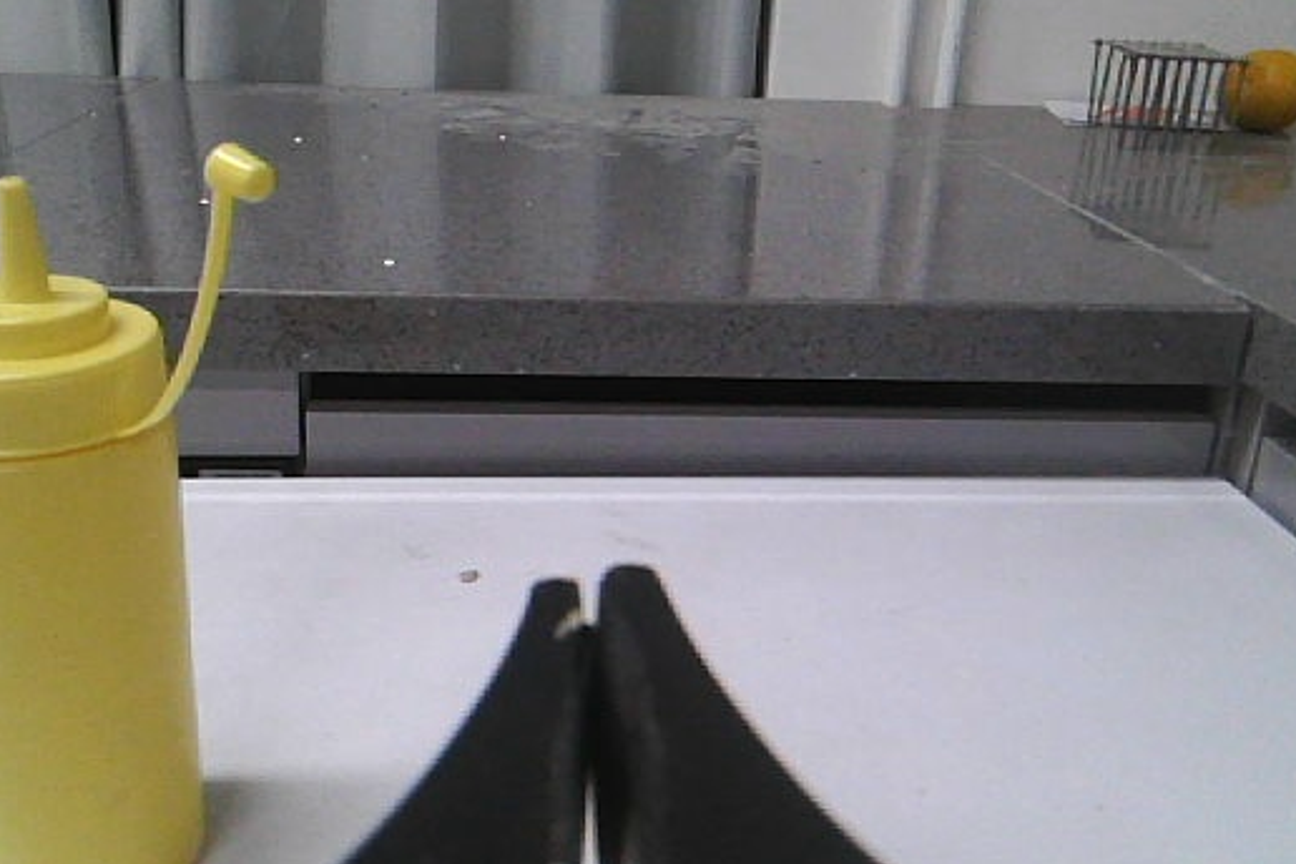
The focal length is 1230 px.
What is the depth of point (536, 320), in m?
0.573
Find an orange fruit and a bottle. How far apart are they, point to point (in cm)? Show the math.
Orange fruit: at (1267, 94), depth ≈ 104.0 cm
Bottle: at (33, 393), depth ≈ 28.4 cm
Gap in the image plane ≈ 72.1 cm
Depth gap = 104.0 − 28.4 = 75.6 cm
Total distance = √(gap in the image plane² + depth gap²) = √(72.1² + 75.6²) = 104.5 cm
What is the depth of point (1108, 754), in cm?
42.3
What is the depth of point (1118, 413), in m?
0.627
